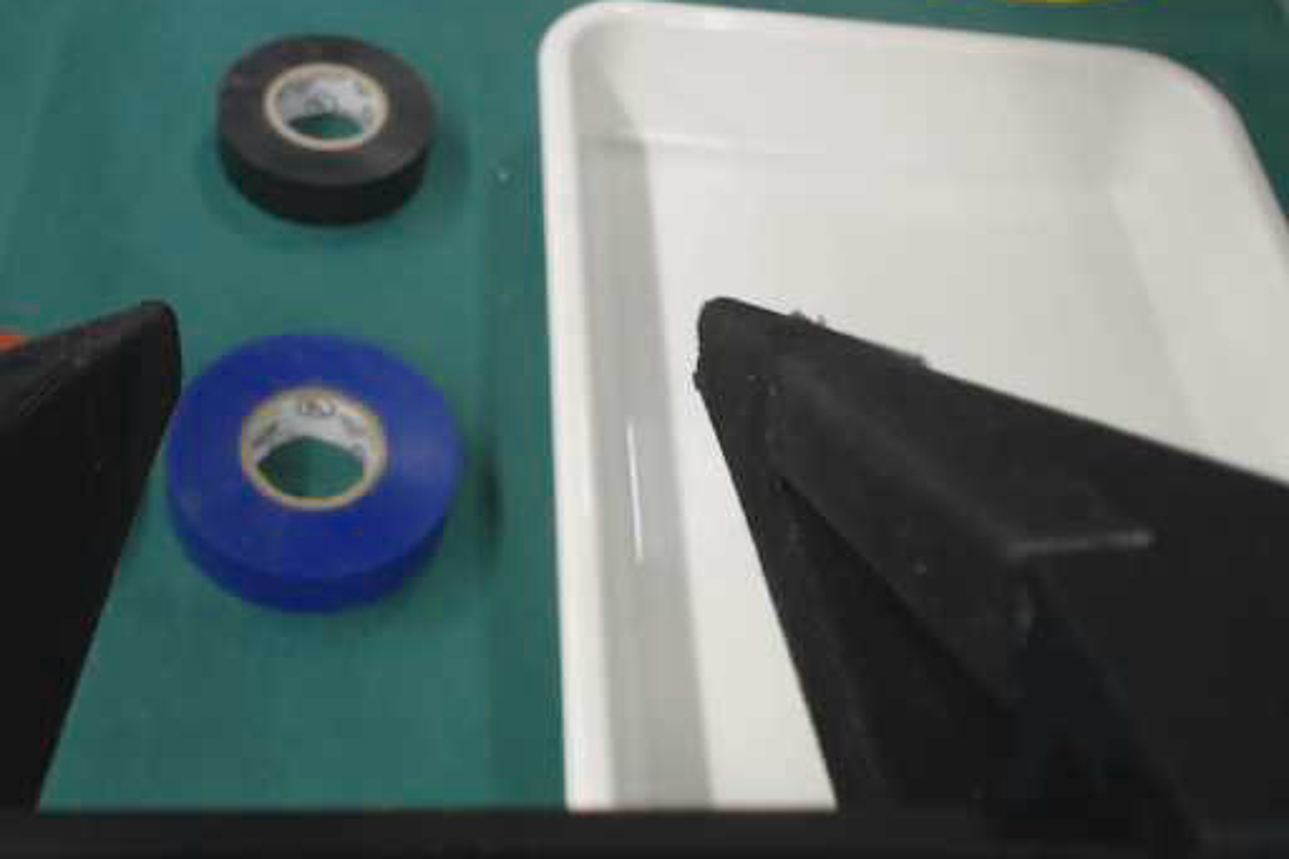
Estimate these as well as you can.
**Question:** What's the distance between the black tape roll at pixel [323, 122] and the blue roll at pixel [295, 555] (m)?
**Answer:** 0.165 m

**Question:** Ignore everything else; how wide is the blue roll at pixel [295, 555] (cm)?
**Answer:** 7.1 cm

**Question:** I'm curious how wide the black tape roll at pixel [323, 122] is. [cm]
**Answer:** 6.3 cm

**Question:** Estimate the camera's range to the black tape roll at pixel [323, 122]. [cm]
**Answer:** 50.8 cm

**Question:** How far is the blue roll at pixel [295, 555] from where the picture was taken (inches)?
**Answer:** 15.3 in

